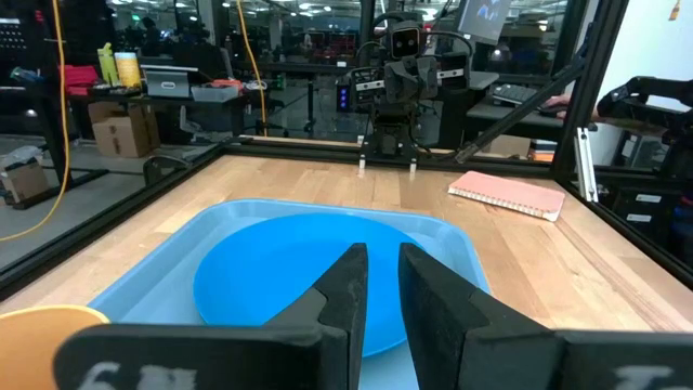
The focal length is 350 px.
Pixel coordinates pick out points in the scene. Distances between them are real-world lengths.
As the crow flies, pixel <192, 126> to pixel <1, 183> is 3.9 ft.
From the viewpoint of this photo, pixel <192, 126> is 9.0 ft away.
Of pixel <62, 144> and pixel <76, 160>, the more distant from the viewpoint is pixel <76, 160>.
Of pixel <502, 17> and pixel <20, 43>, the one farther from the camera is pixel <20, 43>.
Looking through the camera, pixel <1, 183> is about 6.7 ft away.
The distance between the camera and pixel <161, 187> comes out to 1.9 ft.
